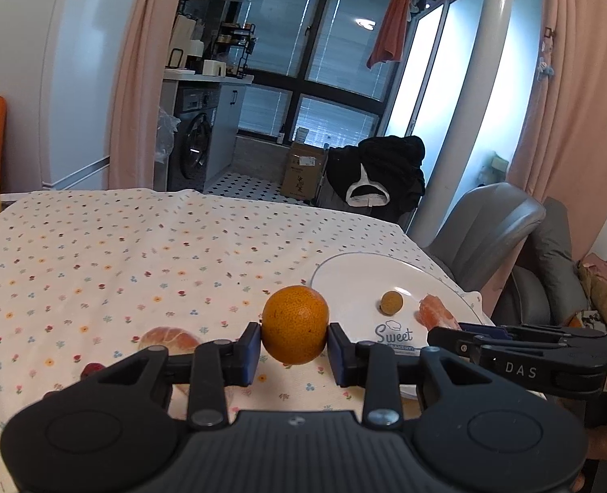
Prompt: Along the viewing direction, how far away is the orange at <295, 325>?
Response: Somewhere near 140 millimetres.

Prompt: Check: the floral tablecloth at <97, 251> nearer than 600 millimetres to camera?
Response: yes

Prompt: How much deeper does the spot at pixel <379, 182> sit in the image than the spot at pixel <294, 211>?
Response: Depth difference is 668 millimetres.

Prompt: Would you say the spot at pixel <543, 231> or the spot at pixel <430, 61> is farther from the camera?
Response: The spot at pixel <430, 61> is more distant.

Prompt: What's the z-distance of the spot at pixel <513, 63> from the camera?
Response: I'd say 886 millimetres.

